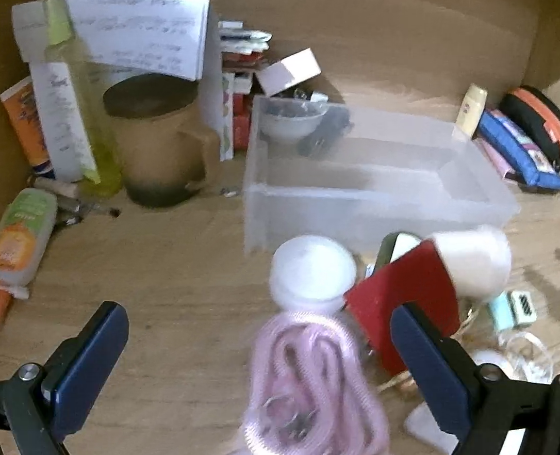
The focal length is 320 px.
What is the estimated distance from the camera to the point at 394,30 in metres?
0.368

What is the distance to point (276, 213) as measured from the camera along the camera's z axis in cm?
23.5

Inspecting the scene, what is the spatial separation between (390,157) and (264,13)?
0.813 ft

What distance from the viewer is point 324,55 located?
390 millimetres

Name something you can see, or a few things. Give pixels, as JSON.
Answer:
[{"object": "coiled pink cable", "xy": [311, 397]}]

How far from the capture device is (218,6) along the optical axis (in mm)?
323

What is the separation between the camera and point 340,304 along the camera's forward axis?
0.222 meters

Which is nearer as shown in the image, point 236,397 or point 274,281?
point 236,397

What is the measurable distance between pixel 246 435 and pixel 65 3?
0.330m

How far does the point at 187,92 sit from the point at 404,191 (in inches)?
10.26

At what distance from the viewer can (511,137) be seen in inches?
14.90

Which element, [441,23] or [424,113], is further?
[424,113]

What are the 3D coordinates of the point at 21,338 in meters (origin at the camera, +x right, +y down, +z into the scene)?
(-0.208, 0.094, 0.183)

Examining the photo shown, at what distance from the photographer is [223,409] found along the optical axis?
180 millimetres

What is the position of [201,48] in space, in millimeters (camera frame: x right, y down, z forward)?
(-57, -133, 204)

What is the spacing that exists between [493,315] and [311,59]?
0.330 m

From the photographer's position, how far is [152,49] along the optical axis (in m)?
0.207

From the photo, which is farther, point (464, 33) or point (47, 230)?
point (464, 33)
